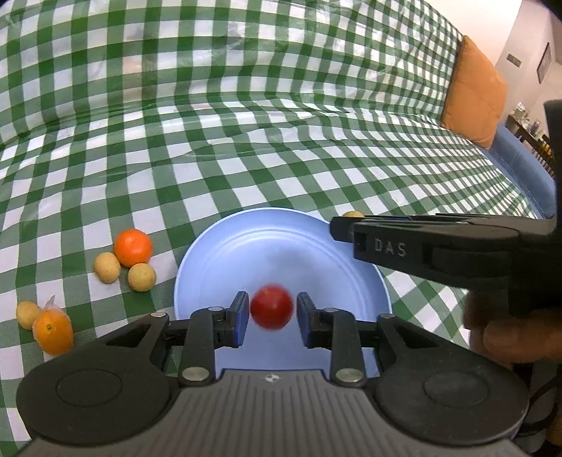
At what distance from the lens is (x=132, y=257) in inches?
8.40

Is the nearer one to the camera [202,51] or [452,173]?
[202,51]

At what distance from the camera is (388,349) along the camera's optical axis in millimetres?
72

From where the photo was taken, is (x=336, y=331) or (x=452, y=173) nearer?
(x=336, y=331)

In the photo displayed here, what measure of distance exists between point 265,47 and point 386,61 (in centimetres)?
35.9

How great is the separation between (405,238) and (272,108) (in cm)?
43.8

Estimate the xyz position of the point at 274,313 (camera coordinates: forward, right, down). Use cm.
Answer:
(13.9, 0.0, 4.3)

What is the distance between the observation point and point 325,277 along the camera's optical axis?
0.26 meters

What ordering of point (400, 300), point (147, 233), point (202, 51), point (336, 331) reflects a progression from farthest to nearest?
point (202, 51) → point (400, 300) → point (147, 233) → point (336, 331)

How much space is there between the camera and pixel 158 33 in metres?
0.30

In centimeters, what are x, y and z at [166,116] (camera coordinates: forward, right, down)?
(37.1, -17.7, -19.4)

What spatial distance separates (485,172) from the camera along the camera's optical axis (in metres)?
0.69

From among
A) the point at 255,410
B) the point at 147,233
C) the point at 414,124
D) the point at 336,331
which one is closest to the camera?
the point at 255,410

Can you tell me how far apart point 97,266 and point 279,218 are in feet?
0.63

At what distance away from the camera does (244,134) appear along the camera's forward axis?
385mm

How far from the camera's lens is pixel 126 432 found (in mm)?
35

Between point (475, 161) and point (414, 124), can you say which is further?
point (475, 161)

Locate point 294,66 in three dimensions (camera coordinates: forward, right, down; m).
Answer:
(0.465, 0.041, -0.352)

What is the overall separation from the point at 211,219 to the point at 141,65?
308mm

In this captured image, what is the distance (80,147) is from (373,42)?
0.67 metres

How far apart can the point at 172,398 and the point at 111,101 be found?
0.46 meters

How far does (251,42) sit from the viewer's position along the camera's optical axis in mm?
388

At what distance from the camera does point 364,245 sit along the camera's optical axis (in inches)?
4.94
